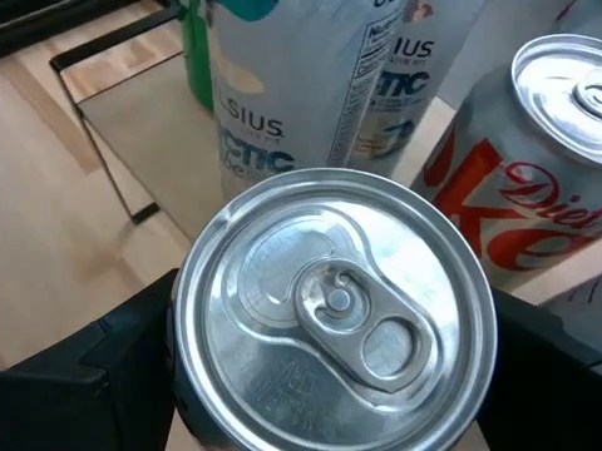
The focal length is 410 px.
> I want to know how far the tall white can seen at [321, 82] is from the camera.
0.109 metres
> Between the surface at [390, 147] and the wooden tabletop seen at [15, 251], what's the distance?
0.332 metres
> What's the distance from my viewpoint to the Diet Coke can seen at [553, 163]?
0.113 metres
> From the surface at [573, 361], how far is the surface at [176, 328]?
0.062 metres
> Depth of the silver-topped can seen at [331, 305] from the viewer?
0.070 metres
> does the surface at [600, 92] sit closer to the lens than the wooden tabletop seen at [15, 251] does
yes
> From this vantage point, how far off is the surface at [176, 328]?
0.066 metres
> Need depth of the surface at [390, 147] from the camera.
0.207 metres
